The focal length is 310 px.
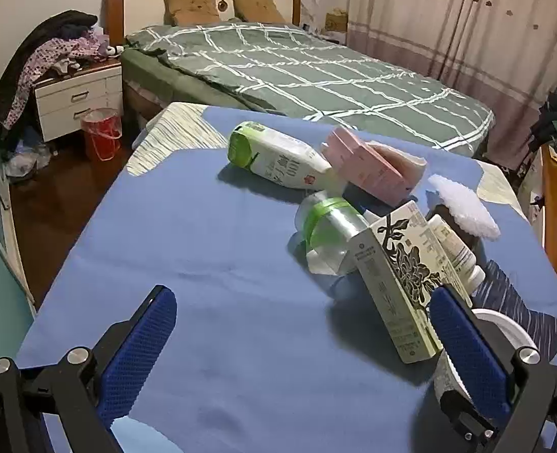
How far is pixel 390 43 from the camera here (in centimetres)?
274.6

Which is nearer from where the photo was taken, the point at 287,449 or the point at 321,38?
the point at 287,449

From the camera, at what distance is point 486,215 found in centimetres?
32.1

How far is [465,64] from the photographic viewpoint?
232.3 cm

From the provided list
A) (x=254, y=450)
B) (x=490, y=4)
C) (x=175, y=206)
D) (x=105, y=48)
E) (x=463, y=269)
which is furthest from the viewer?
(x=490, y=4)

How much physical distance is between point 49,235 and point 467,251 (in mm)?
1619

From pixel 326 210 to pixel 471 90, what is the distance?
118.71 inches

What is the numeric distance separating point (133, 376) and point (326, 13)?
12.754ft

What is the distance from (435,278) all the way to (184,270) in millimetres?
219

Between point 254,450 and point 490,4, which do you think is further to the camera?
point 490,4

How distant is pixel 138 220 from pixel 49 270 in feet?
3.85

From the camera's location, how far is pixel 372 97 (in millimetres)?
1355

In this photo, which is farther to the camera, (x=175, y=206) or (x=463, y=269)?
(x=175, y=206)

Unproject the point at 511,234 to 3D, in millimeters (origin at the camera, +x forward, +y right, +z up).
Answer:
(379, 350, -18)

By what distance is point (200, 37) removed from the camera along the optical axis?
5.681 ft

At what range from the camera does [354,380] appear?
217 millimetres

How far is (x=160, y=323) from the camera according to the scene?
10.2 cm

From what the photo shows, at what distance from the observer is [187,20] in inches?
71.82

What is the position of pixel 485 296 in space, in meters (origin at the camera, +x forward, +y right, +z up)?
(0.288, 0.228, -0.083)

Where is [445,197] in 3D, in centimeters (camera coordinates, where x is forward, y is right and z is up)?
(35.5, 21.1, 3.4)

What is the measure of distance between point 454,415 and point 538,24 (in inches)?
128.12

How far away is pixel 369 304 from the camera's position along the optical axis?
272 millimetres

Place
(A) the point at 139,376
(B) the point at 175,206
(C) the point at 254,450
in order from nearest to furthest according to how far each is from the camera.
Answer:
1. (A) the point at 139,376
2. (C) the point at 254,450
3. (B) the point at 175,206
